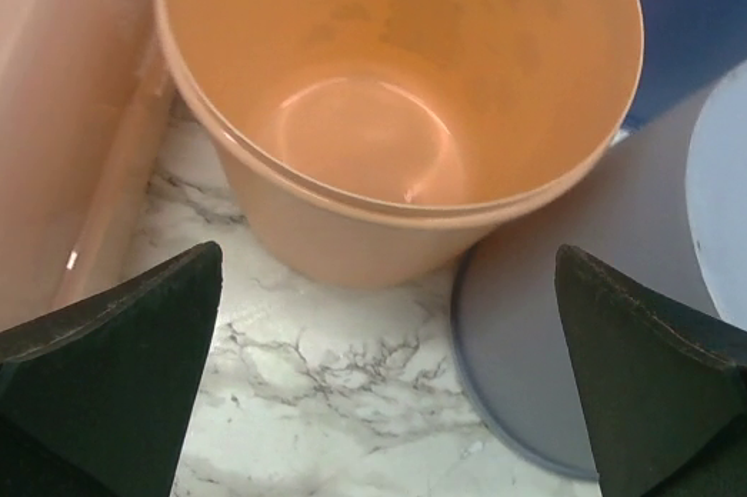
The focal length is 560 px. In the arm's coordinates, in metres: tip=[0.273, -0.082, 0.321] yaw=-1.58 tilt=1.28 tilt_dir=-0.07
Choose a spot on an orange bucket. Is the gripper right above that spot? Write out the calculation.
Orange bucket: at (400, 26)
Spot straight below the gripper: (320, 365)
Offset right in the picture ≈ 0.045 m
Offset up in the picture ≈ 0.257 m
Picture right, in the arm's axes = (cos(yaw), sin(yaw)) = (cos(-1.58), sin(-1.58)) = (-0.009, -1.000)
Picture up, in the arm's axes = (-sin(yaw), cos(yaw)) = (1.000, -0.009)
Move = offset right * picture right + offset up * picture up = 0.045 * (-0.009, -1.000) + 0.257 * (1.000, -0.009) = (0.257, -0.047) m
New position = tip + move = (0.273, -0.082) + (0.257, -0.047) = (0.530, -0.129) m
Length of the move = sqrt(0.257^2 + (-0.047)^2) = 0.261 m
Lined up (within 0.02 m)? 0.261 >= 0.02, so no
